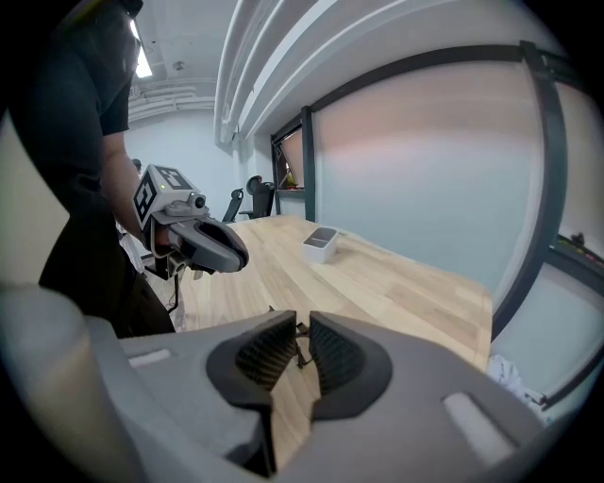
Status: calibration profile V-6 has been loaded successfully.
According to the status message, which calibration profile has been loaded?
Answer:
The calibration profile that has been loaded is V-6.
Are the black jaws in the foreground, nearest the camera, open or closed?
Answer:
Slightly open
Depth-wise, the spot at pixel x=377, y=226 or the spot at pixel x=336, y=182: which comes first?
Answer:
The spot at pixel x=377, y=226.
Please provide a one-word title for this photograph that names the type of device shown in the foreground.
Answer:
Gripper
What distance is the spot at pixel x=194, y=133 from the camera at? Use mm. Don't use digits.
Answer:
One thousand eight hundred seventy-two millimetres.
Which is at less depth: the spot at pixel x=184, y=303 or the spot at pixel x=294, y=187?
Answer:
The spot at pixel x=184, y=303.
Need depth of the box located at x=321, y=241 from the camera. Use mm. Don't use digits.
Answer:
Five hundred sixteen millimetres.
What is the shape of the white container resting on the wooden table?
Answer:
The white container is a rectangular box with an open top.
